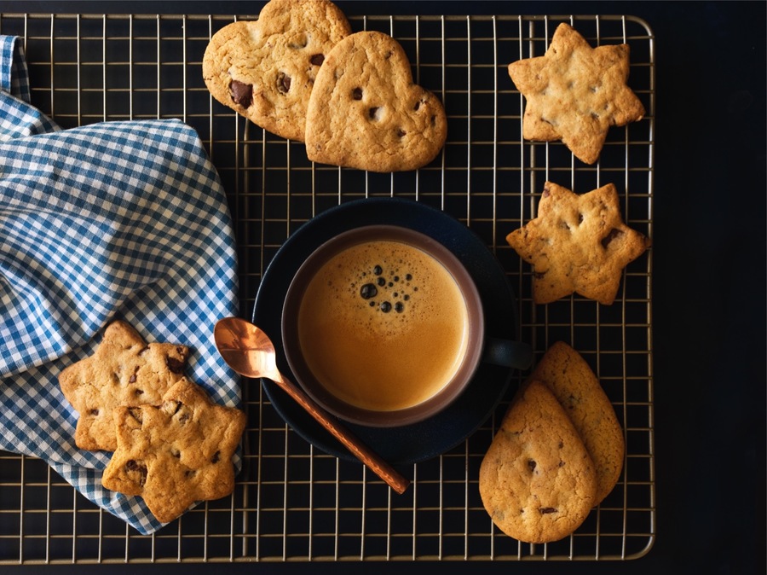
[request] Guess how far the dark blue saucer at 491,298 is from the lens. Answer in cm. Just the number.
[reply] 53.1
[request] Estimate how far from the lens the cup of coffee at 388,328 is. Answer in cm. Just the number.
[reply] 51.7
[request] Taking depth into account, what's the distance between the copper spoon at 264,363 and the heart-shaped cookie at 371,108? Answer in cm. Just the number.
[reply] 14.9
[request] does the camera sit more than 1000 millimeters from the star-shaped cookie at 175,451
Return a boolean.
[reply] false
